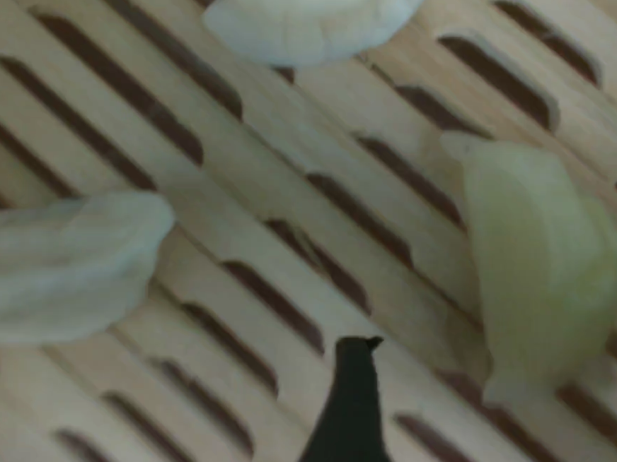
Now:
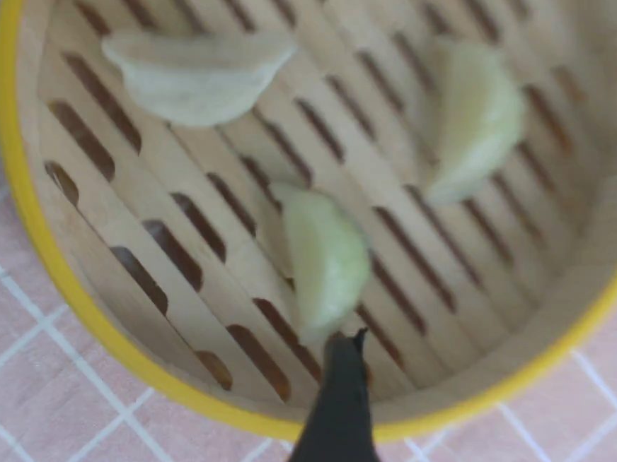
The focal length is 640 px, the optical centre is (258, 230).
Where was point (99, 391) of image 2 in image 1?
out of view
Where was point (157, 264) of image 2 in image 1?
out of view
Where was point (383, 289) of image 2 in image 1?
out of view
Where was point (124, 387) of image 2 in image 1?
out of view
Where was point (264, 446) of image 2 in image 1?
out of view
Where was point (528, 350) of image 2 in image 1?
out of view
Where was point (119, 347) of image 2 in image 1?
out of view
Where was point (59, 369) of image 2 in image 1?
out of view
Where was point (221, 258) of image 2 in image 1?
out of view
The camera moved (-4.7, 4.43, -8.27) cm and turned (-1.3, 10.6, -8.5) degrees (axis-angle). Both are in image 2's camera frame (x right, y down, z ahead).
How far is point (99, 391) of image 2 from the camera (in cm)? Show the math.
Same point in image 1: out of view, so can't triangulate
Depth ≈ 25.0 cm
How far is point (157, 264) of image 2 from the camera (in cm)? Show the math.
Same point in image 1: out of view, so can't triangulate
Depth ≈ 22.9 cm
